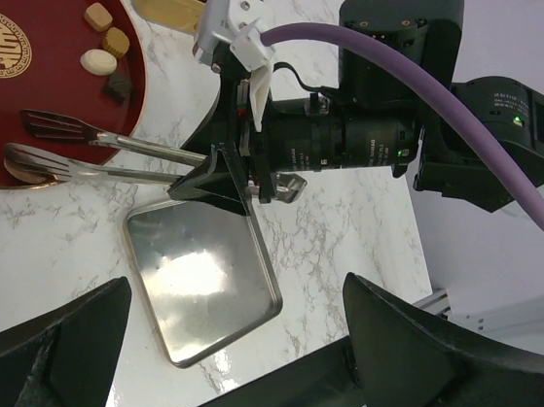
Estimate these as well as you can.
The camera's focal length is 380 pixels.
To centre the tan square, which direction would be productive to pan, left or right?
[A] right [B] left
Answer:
B
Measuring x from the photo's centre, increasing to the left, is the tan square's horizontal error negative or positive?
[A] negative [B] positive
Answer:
B
